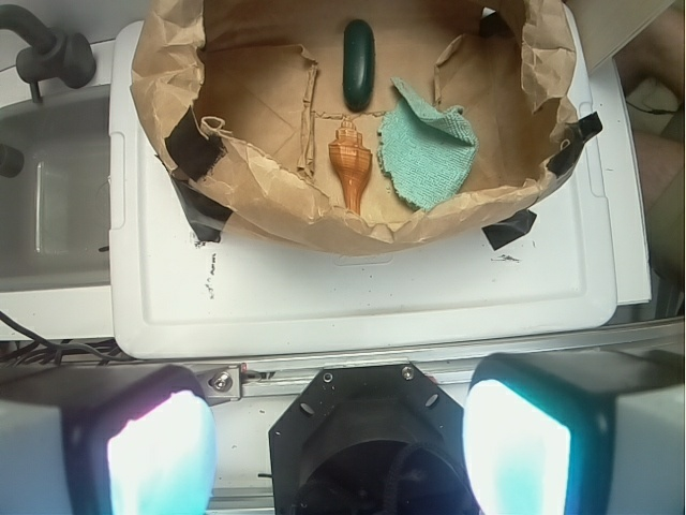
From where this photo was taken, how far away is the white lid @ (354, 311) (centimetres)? About 28.0 cm from the camera.
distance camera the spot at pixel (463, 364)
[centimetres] It's about 27.7 cm away.
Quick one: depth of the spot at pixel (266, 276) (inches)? The spot at pixel (266, 276) sits about 11.1 in away.
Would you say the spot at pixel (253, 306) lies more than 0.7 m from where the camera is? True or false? False.
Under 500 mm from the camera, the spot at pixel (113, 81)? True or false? True.
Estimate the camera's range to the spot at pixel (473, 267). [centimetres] Estimated at 28.2 cm.
